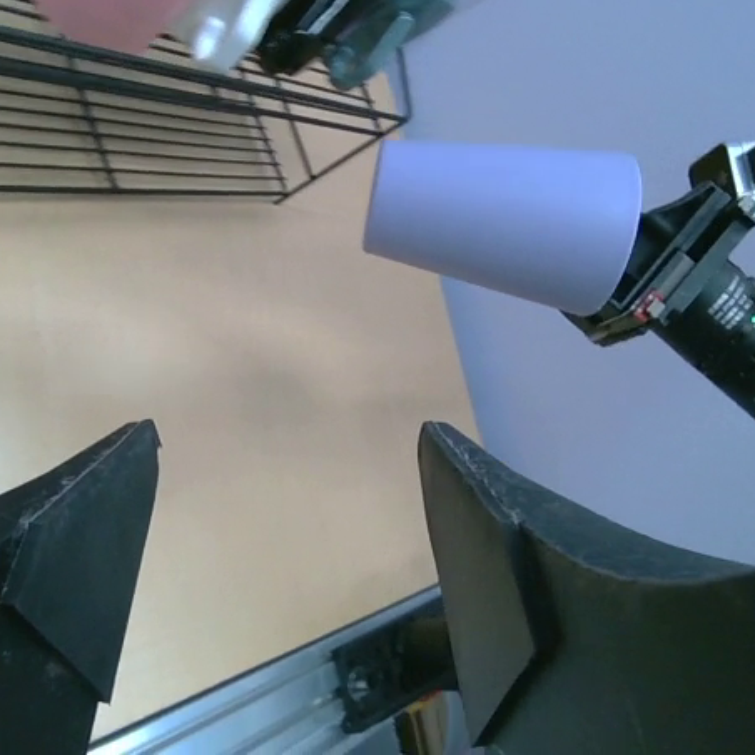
From the camera's perspective, should a hand pushing the pink cup at [111, 2] sideways toward the gripper start on its right or left side? -> left
Would the left arm have the shorter reach to the pink cup at [111, 2], if arms stood at the photo's left and right edges? -> yes
